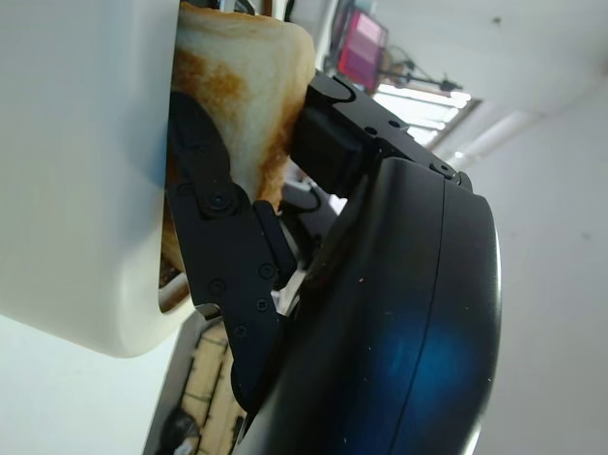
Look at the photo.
Ranking the surface at [511, 325] and the surface at [572, 20] by distance from the camera, which comes out farther? Answer: That would be the surface at [511, 325].
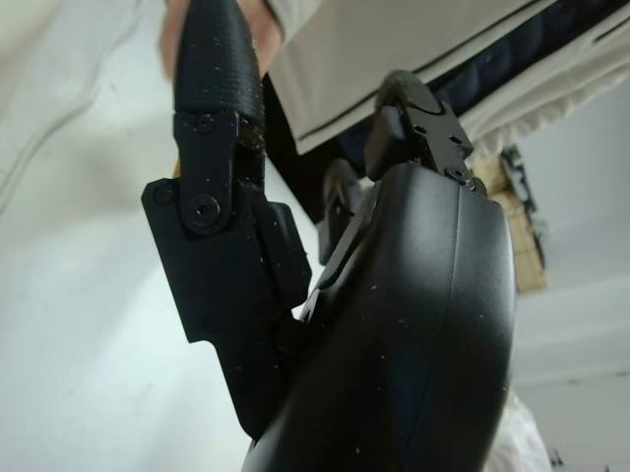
Ranking the surface at [148, 433] and the surface at [109, 122] by distance from the camera, which comes out farther? Answer: That would be the surface at [109, 122].
